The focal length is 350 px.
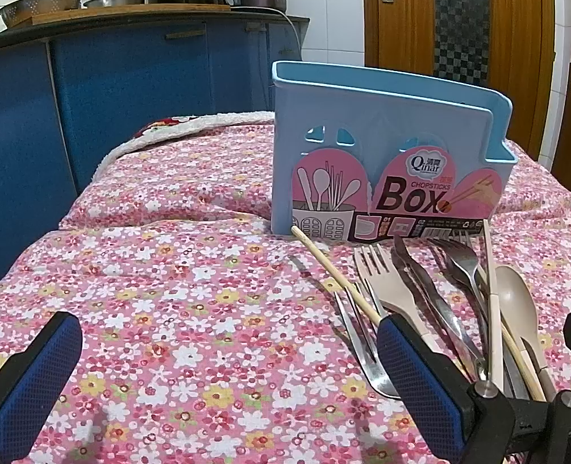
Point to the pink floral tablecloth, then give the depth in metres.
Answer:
(176, 326), 0.174 metres

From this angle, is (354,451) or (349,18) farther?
(349,18)

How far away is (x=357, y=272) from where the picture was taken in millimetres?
217

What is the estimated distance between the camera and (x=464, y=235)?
0.261 meters

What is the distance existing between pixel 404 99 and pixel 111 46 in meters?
0.579

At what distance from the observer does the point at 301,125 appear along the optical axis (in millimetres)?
207

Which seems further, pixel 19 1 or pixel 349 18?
pixel 349 18

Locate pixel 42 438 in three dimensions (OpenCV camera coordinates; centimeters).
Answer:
(-10.1, 9.4, 10.6)

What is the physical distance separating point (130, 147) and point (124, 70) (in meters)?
0.299

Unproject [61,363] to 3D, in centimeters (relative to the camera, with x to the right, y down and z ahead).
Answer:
(-6.3, 4.0, 8.1)

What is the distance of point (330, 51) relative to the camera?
1417mm

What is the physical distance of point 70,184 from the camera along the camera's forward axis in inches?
20.74

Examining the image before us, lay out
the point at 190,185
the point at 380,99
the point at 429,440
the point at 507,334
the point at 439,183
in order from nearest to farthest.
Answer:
the point at 429,440 < the point at 507,334 < the point at 380,99 < the point at 439,183 < the point at 190,185

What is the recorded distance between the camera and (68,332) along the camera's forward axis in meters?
0.089

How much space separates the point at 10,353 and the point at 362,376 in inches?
7.30

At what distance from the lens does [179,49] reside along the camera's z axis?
27.90 inches

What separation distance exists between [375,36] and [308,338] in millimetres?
1463

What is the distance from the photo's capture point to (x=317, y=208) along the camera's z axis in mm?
240
